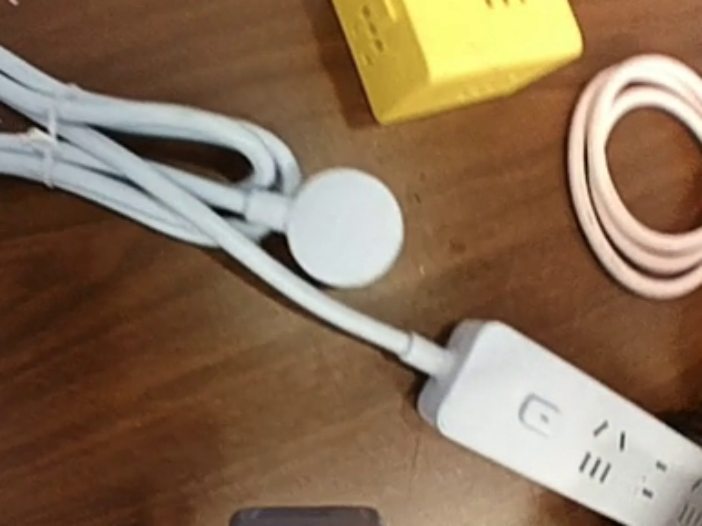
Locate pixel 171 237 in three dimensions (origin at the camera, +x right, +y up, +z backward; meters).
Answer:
(-0.063, 0.009, -0.209)

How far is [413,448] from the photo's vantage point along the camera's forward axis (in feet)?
0.76

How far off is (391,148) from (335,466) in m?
0.12

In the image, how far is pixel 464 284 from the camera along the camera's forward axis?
0.24 metres

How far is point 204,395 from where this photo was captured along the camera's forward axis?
212 millimetres

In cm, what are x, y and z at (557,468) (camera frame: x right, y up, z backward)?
(8.0, -7.7, -21.5)

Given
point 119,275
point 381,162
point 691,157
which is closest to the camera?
point 119,275

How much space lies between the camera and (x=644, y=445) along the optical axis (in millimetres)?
226

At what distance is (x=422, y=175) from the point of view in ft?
0.76

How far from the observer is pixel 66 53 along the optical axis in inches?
7.88

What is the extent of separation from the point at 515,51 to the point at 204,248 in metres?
0.12

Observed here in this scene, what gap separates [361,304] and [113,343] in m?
0.09

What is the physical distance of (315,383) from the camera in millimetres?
222

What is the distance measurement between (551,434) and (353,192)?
116mm

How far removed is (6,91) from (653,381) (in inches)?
11.53

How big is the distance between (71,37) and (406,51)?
4.85 inches

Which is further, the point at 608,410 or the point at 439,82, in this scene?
the point at 608,410

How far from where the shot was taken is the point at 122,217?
20.5cm

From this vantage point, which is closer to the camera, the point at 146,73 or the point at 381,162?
the point at 146,73

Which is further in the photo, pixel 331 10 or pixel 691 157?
pixel 691 157

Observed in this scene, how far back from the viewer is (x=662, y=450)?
229 millimetres

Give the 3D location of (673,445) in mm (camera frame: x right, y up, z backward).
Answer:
(140, -76, -230)

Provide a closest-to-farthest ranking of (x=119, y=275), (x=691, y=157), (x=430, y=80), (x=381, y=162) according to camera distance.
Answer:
(x=430, y=80)
(x=119, y=275)
(x=381, y=162)
(x=691, y=157)
